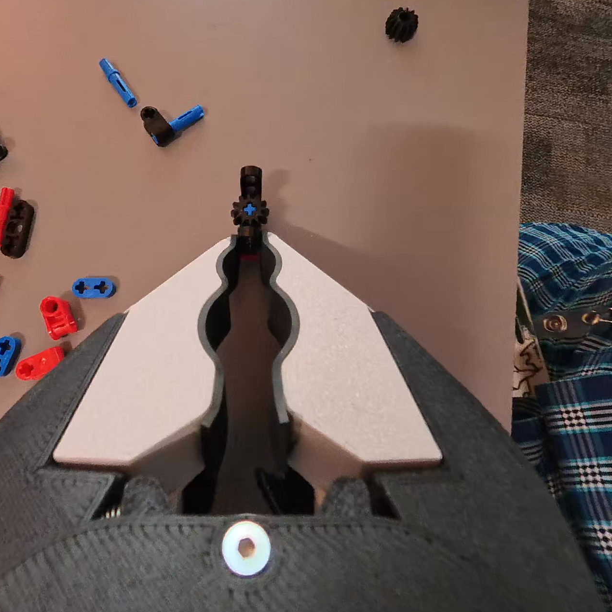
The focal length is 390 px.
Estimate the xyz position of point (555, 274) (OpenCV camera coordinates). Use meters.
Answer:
(0.158, -0.024, 0.284)

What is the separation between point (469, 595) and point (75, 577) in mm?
46

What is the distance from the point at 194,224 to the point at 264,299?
0.137 ft

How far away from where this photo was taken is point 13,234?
13.4 centimetres

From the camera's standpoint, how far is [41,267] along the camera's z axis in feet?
0.453

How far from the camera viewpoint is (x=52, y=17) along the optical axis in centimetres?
15.3

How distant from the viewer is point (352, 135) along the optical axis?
166mm

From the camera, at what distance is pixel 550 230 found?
0.327m

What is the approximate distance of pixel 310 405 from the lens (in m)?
0.075

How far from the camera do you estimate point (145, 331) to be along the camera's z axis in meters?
0.085

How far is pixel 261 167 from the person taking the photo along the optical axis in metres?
0.157

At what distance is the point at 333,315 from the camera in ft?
0.318

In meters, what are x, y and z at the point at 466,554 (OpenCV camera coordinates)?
(0.020, 0.033, 0.058)

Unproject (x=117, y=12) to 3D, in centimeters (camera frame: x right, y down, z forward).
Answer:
(-8.8, -13.6, 15.8)

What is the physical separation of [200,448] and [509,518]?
49mm
